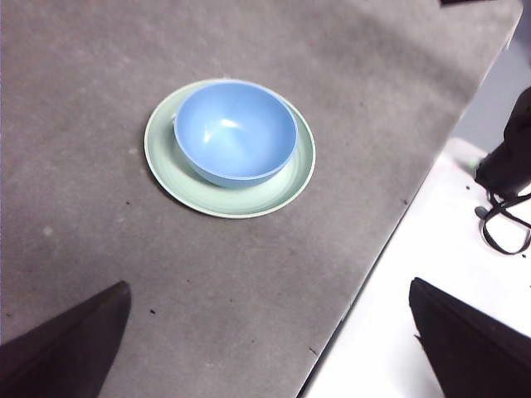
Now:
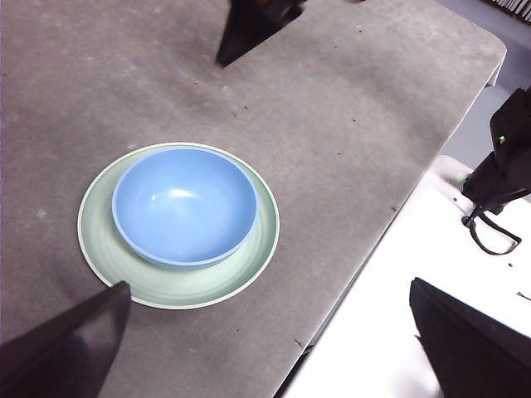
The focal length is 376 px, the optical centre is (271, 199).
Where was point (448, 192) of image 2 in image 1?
[461, 180]
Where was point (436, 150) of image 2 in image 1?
[448, 133]
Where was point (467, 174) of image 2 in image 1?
[480, 159]
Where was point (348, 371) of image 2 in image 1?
[363, 376]
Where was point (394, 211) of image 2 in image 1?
[405, 204]
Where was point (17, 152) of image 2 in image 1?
[13, 165]
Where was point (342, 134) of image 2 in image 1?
[349, 121]
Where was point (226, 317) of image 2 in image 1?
[240, 329]
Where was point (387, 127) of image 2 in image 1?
[396, 110]
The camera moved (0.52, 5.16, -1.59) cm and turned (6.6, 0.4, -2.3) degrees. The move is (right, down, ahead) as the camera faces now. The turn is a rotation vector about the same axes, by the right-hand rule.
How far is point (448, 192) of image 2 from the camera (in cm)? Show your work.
In image 1: (461, 180)
Lens distortion: small
With the camera's turn undone = (461, 180) rotated by (-6.6, -0.4, 2.3) degrees = (458, 231)
Shift in y = 231 - 192 = 39 px
Pixels from centre = 231 - 199 = 32 px
Depth = (focal length * move down - pixels from centre * move ahead) / shift = (376 * 5.16 - 32 * (-1.59)) / 39 = (1940.16 - (-50.88)) / 39 = 1991.04 / 39 = 51.1 cm
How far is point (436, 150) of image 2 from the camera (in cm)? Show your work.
In image 1: (448, 133)
Lens distortion: small
With the camera's turn undone = (448, 133) rotated by (-6.6, -0.4, 2.3) degrees = (444, 184)
Shift in y = 184 - 150 = 34 px
Pixels from centre = 184 - 199 = -15 px
Depth = (focal length * move down - pixels from centre * move ahead) / shift = (376 * 5.16 - (-15) * (-1.59)) / 34 = (1940.16 - 23.85) / 34 = 1916.31 / 34 = 56.4 cm
